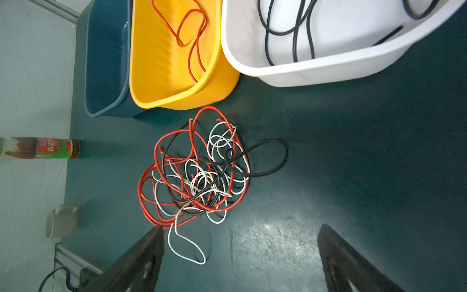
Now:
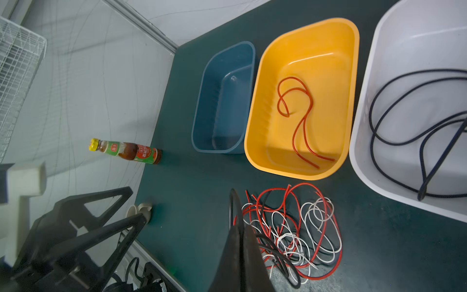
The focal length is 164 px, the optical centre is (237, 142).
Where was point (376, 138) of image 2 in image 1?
[269, 34]
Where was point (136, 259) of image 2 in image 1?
[71, 271]
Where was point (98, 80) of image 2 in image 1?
out of view
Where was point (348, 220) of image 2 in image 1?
[254, 138]
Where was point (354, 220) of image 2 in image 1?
[259, 136]
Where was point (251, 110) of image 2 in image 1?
[134, 43]
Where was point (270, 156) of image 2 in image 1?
hidden
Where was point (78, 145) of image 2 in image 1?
out of view
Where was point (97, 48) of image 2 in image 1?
out of view
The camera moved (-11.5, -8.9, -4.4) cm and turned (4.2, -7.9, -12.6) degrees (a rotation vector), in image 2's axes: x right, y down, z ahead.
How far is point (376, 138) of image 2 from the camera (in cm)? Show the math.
Match in image 1: (269, 34)
Lens distortion: small, but non-square pixels can throw off triangulation
Estimated depth ≈ 24.3 cm
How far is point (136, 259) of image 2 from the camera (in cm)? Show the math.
Match in image 1: (71, 271)
Lens distortion: small, but non-square pixels can throw off triangulation
Estimated depth ≈ 49.8 cm
